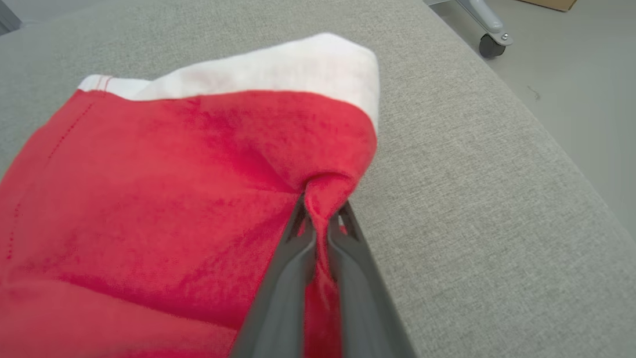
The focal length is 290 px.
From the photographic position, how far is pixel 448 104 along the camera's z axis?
19.8cm

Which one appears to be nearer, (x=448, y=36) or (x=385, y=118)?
(x=385, y=118)

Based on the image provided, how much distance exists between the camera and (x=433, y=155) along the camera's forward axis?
0.584ft

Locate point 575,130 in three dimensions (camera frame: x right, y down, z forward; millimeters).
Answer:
(507, -96, 558)

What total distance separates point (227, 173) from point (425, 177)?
11.5 centimetres

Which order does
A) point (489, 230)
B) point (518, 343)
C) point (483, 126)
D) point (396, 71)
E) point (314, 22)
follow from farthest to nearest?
point (314, 22)
point (396, 71)
point (483, 126)
point (489, 230)
point (518, 343)

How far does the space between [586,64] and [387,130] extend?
0.763 m

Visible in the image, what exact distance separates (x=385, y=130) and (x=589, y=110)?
64.7cm

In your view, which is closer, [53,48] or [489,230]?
[489,230]

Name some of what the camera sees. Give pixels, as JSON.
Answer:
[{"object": "red fabric", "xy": [172, 200]}, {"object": "wheeled leg", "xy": [485, 20]}]

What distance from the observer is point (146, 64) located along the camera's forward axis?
199 millimetres

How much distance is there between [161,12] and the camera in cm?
22.8

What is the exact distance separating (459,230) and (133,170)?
7.25 inches

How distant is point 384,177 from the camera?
0.169 meters

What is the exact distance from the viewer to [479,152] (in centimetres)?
17.9

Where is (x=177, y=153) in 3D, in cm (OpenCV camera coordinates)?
(-8.2, -1.5, 16.5)

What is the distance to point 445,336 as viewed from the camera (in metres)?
0.134

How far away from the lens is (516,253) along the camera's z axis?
153 millimetres
